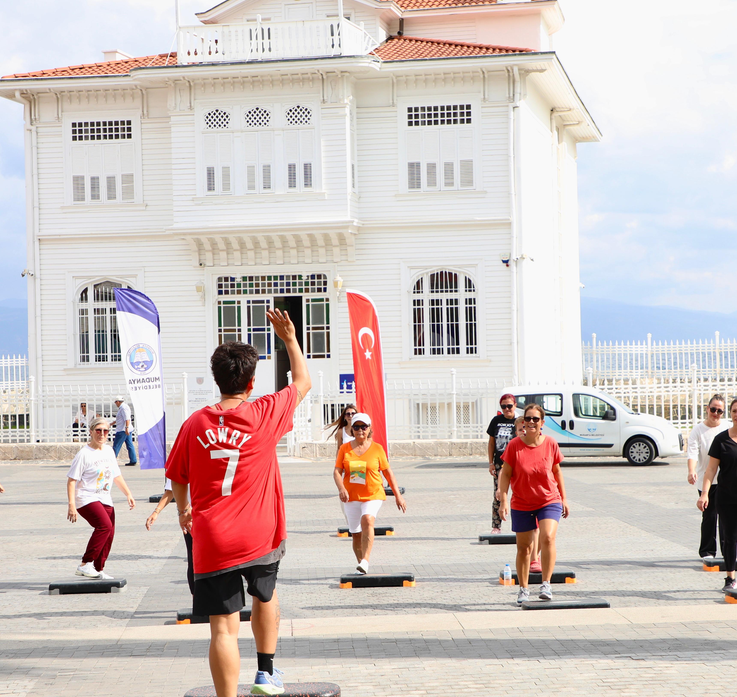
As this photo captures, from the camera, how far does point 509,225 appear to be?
28664 mm

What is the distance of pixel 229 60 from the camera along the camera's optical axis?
28169 mm

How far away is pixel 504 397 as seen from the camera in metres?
13.7

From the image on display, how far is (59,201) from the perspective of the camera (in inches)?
1165

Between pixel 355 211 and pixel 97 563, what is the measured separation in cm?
1912

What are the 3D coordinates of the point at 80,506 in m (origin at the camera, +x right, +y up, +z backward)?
(-2.72, -1.49, -10.71)

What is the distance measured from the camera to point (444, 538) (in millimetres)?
13236

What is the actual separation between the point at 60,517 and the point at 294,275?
14.1 metres

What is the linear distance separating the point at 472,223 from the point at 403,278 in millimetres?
2178

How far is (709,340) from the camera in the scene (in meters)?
27.6

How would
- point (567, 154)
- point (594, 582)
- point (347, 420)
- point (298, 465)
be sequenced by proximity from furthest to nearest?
1. point (567, 154)
2. point (298, 465)
3. point (347, 420)
4. point (594, 582)

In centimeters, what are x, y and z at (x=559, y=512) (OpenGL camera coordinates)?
(153, -132, -928)

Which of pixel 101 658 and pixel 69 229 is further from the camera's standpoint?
pixel 69 229

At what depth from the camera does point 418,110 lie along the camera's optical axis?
95.3 feet

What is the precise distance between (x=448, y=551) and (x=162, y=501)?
15.2 feet

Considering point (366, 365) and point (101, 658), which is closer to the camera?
point (101, 658)

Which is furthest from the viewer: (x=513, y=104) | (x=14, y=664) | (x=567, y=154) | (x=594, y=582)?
(x=567, y=154)

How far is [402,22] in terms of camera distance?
32706mm

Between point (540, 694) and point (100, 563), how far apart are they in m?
5.55

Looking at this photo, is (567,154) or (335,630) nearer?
(335,630)

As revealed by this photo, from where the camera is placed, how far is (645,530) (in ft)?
44.7

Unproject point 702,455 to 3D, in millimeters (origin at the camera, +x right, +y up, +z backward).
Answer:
(3389, -1092, -11813)

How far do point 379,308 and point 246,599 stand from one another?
870 inches
